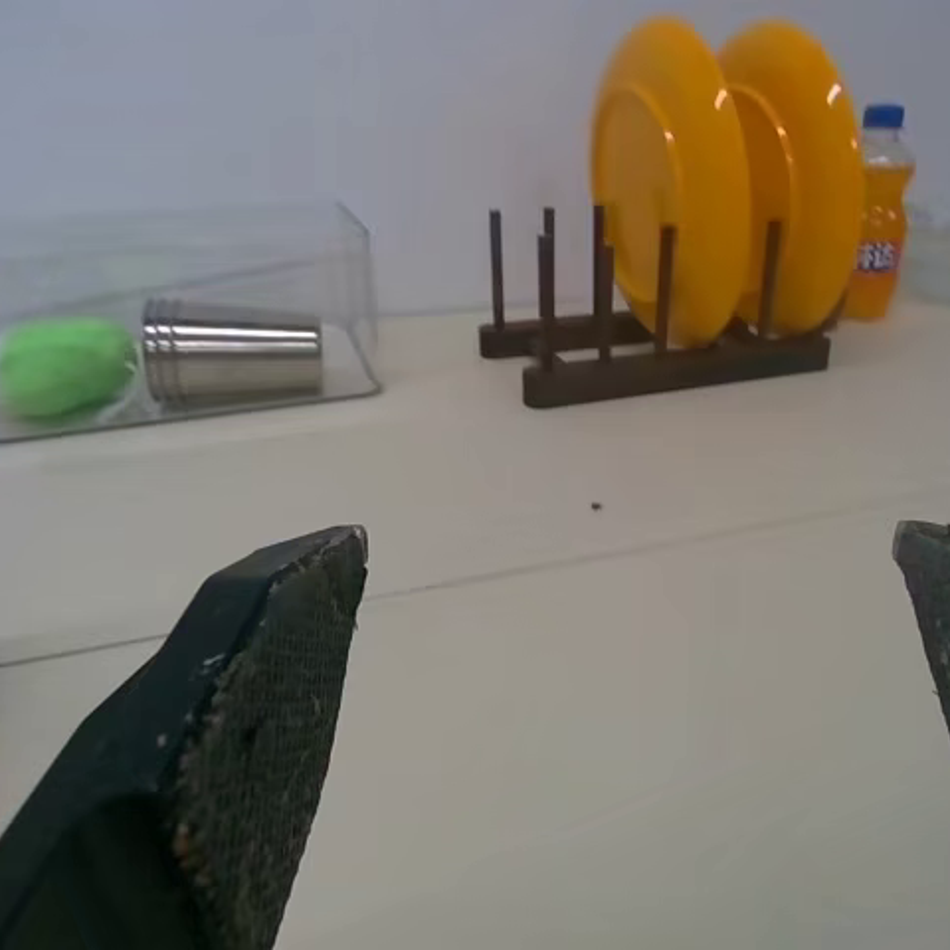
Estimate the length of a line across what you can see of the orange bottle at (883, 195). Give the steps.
Actual span ≈ 15.3 cm
Opposite edges: (871, 318), (892, 106)
Span in the image = √((892 - 871)² + (318 - 106)²) = 213 px
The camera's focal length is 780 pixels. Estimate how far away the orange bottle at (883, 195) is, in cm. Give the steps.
Depth = focal length × actual span / span in the image = 780 × 15.3 / 213 = 56.0 cm
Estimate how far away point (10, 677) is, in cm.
24.0
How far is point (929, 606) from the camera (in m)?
0.094
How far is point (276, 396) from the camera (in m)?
0.448
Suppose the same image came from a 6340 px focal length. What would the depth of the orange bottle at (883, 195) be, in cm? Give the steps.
Depth = focal length × actual span / span in the image = 6340 × 15.3 / 213 = 455.4 cm
